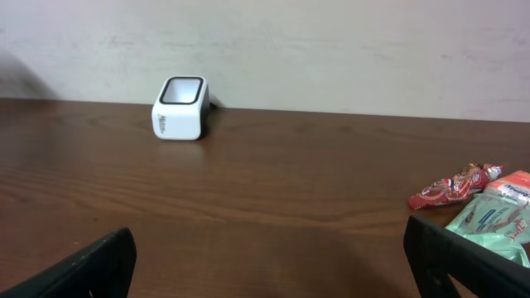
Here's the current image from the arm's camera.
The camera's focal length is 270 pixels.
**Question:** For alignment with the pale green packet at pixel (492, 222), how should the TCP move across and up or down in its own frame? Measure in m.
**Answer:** right by 0.242 meters, down by 0.117 meters

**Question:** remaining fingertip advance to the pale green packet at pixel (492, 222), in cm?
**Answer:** 15.3 centimeters

